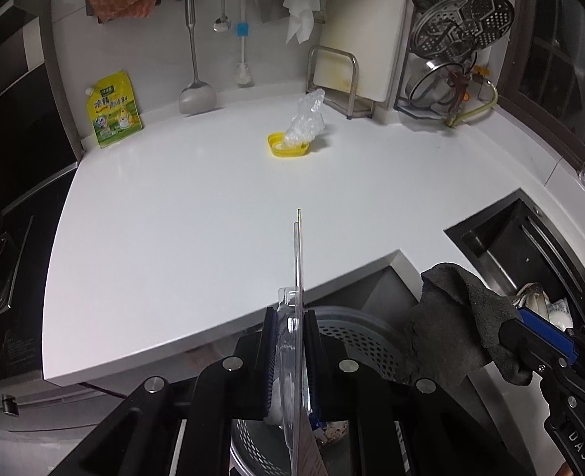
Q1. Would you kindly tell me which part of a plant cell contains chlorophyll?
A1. The chloroplasts

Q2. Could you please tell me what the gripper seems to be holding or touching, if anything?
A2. A long, thin, pale or metallic object

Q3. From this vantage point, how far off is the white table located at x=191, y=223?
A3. 32 cm

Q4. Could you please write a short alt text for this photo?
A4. A robot gripper's view of a kitchen counter with hanging utensils and a dark cloth draped at the right.

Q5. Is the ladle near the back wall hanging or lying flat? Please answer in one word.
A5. Hanging

